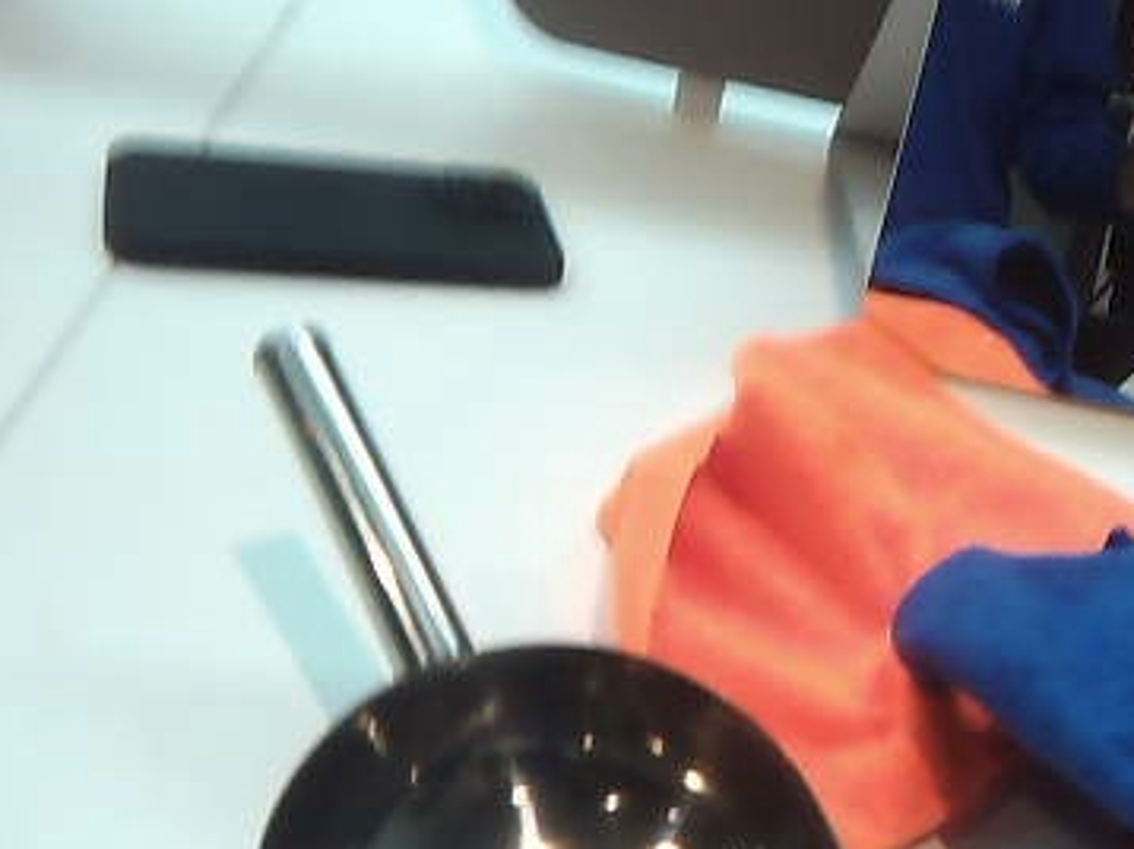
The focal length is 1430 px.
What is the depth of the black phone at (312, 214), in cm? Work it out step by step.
True span ≈ 16.1 cm
Endpoints: (104, 198), (553, 233)
Span in the image = √((553 - 104)² + (233 - 198)²) = 450 px
Distance from the camera = focal length × true span / span in the image = 1430 × 16.1 / 450 = 51.2 cm
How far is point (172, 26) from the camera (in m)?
0.66
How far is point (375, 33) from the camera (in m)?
0.71
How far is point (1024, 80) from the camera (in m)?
0.54
